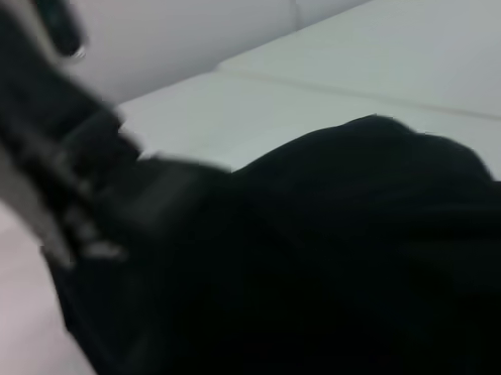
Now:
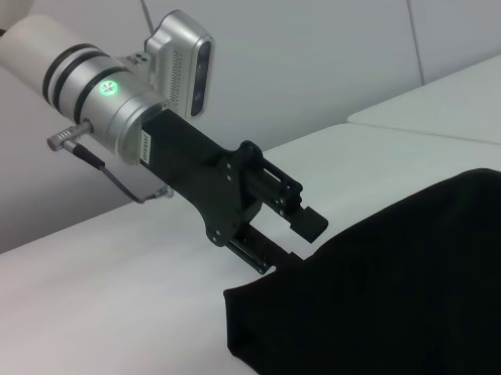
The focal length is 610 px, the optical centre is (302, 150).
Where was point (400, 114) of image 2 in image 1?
[272, 62]
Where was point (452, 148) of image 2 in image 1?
[321, 102]
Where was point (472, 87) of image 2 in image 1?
[348, 32]
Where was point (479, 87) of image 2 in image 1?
[355, 32]
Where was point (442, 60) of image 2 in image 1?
[319, 3]
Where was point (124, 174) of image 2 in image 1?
out of view
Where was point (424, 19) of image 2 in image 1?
out of view
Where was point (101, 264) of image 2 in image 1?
out of view
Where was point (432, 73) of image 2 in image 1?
[309, 16]
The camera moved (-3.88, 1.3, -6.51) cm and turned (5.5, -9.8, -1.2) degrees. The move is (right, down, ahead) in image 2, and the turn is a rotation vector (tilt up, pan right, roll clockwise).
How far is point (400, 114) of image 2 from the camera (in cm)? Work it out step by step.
In image 1: (272, 62)
Lens distortion: small
Without the rotation = (272, 62) rotated by (-5.5, 9.8, 1.2) degrees = (378, 121)
Parallax in x = 378 − 400 = -22 px
Pixels from centre = 378 − 302 = 76 px
Depth = (focal length × move right − pixels from centre × move ahead) / parallax = (610 × (-3.88) − 76 × (-6.51)) / (-22) = (-2366.8 − (-494.76)) / (-22) = -1872.04 / (-22) = 85.1 cm
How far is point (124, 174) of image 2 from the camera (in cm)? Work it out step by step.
In image 1: out of view, so can't triangulate
Estimated depth ≈ 81.2 cm
